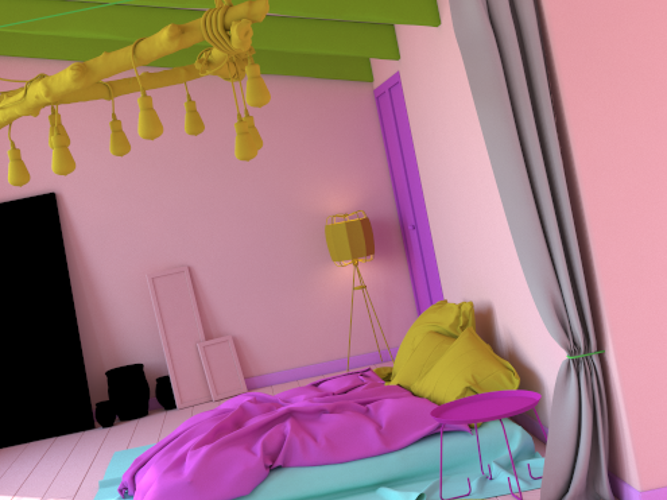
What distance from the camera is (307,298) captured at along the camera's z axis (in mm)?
11449

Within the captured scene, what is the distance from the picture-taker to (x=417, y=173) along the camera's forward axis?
9878mm

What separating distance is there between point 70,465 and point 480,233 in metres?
3.82

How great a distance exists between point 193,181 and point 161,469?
4.49 meters

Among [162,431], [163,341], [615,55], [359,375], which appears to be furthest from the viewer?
[163,341]

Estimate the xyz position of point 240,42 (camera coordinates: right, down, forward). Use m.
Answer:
(-0.36, -0.79, 4.52)

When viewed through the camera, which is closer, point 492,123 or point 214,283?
point 492,123

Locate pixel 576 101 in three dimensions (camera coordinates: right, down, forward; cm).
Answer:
(111, -68, 547)

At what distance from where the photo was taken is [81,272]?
11248 millimetres

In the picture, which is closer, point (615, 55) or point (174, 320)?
point (615, 55)

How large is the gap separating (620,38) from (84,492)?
195 inches

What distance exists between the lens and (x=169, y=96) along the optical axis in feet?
36.9

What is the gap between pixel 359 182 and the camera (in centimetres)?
1146

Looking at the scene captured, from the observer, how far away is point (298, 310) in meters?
11.4

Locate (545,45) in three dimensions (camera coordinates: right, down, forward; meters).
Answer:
(0.98, -0.96, 5.57)

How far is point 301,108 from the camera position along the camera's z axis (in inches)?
448

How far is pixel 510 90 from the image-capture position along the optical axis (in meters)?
5.56

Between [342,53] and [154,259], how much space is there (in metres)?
3.02

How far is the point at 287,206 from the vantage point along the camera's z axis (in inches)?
449

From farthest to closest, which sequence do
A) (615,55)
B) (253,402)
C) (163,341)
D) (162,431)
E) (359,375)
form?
(163,341), (162,431), (359,375), (253,402), (615,55)

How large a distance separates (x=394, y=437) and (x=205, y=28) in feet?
10.6

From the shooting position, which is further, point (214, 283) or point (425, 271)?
point (214, 283)

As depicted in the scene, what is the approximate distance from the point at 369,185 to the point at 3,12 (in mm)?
3880
